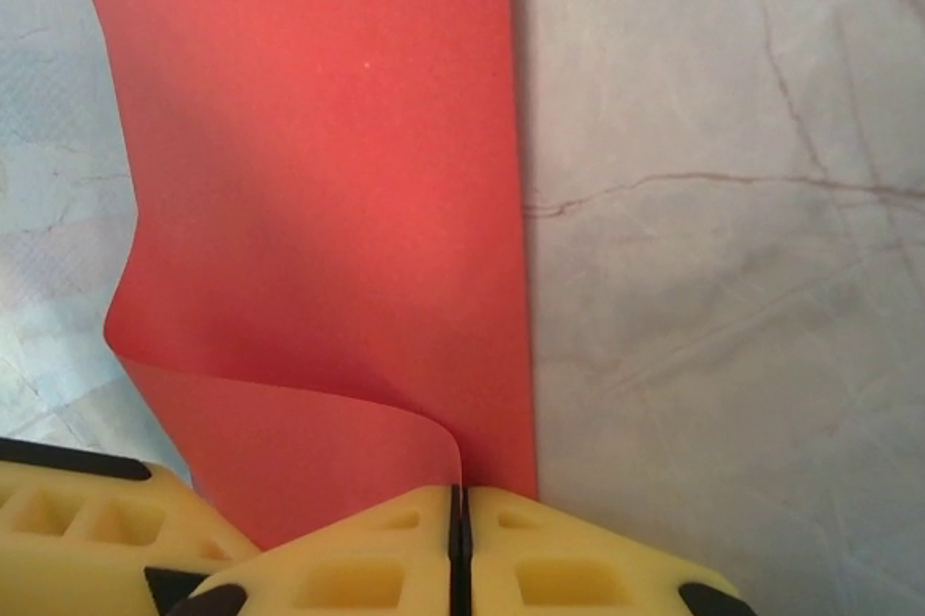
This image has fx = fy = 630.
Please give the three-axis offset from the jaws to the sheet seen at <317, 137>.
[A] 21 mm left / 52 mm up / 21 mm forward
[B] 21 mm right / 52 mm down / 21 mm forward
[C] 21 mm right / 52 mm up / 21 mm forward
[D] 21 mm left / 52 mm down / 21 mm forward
A
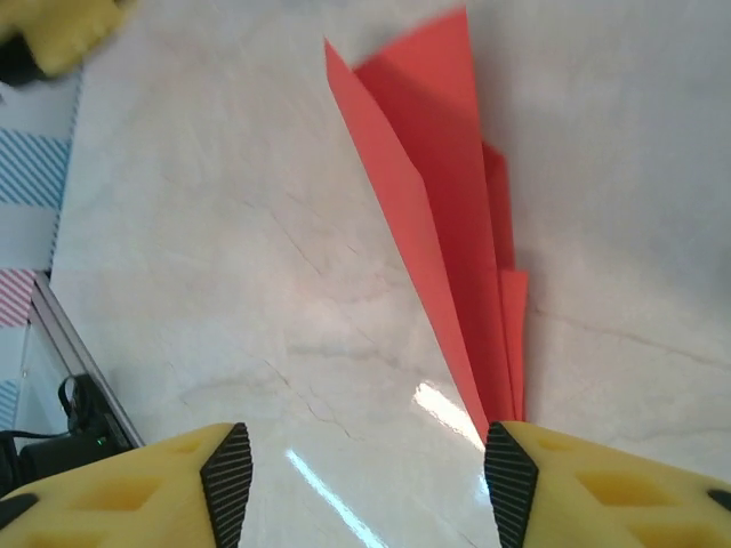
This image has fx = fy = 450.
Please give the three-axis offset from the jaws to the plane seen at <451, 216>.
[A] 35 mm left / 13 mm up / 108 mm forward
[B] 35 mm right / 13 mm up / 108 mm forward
B
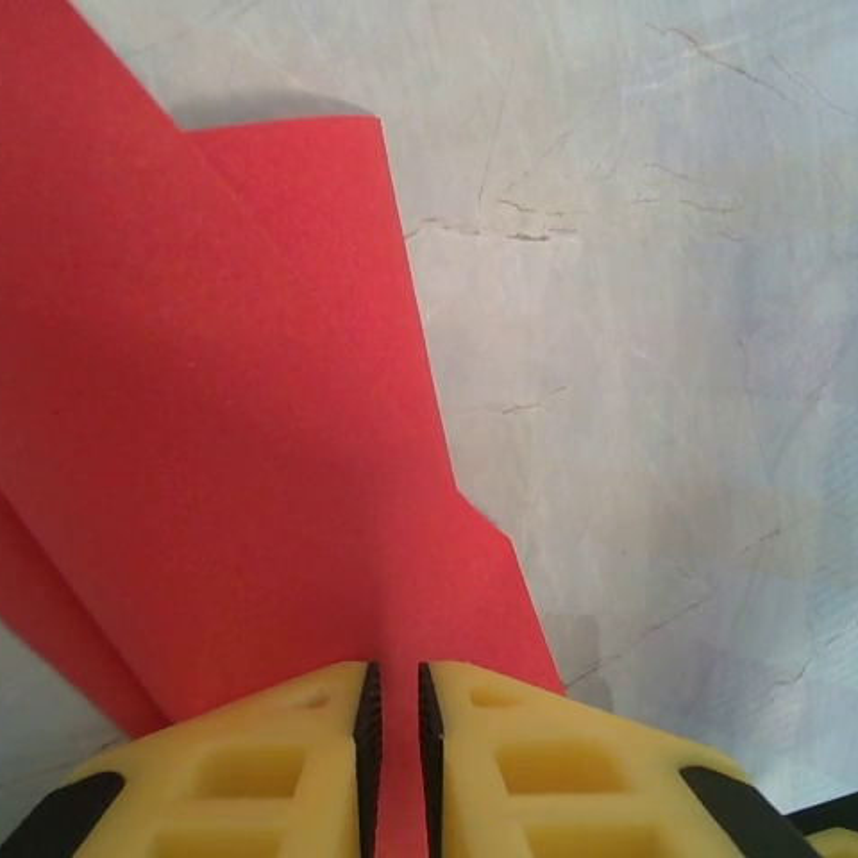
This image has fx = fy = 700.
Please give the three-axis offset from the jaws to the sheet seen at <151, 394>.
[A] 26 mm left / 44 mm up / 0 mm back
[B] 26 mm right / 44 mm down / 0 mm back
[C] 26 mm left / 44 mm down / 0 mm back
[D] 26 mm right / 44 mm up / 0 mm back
A
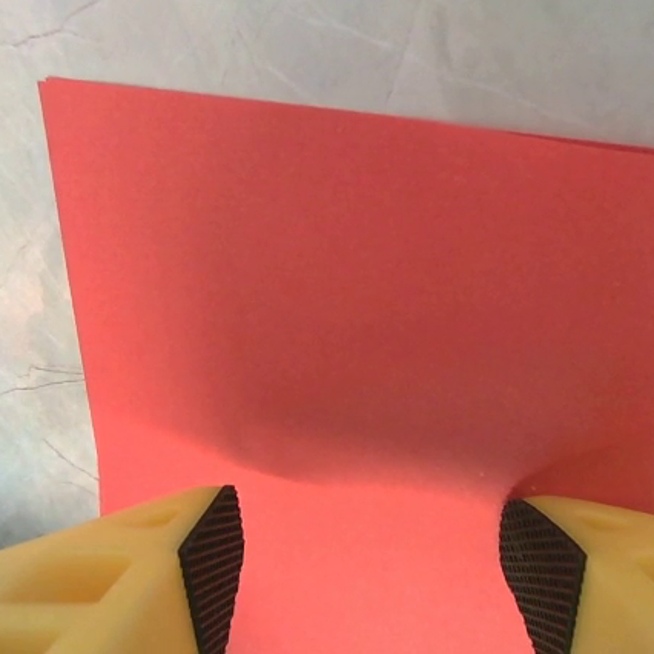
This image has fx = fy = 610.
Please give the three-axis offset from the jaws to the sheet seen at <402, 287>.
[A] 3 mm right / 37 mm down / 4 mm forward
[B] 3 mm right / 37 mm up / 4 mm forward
B
